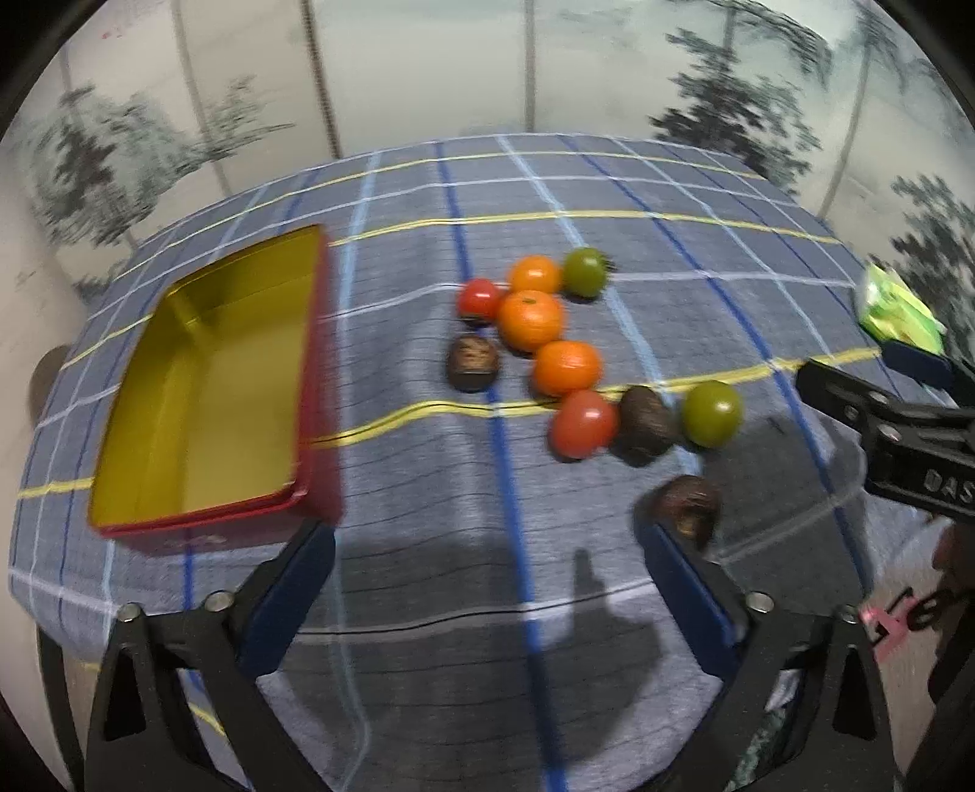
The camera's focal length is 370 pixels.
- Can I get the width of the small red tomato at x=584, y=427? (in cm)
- 3.0 centimeters.
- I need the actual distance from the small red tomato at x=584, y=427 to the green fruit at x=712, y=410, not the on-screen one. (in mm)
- 71 millimeters.
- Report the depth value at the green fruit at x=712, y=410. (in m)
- 0.168 meters.
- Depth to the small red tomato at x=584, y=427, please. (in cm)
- 17.1 centimeters.
